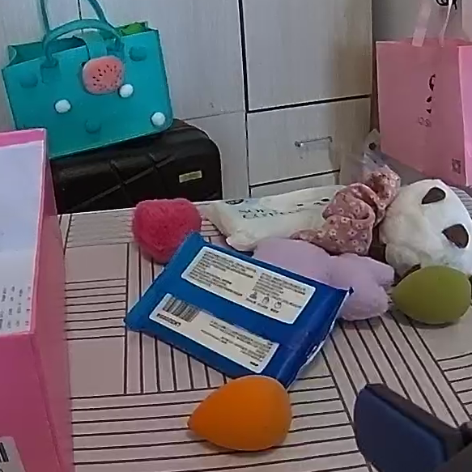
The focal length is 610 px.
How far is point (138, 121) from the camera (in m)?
1.113
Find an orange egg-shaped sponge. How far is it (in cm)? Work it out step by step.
Location: (241, 414)
Opposite edges: (191, 414), (291, 414)
Span in the image = 291 - 191 = 100 px
True span ~ 5.2 cm
Depth = focal length * true span / span in the image = 610 * 5.2 / 100 = 31.7 cm
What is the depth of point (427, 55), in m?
1.029
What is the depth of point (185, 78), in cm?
127.5
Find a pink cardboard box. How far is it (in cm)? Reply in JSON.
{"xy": [23, 389], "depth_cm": 23.8}
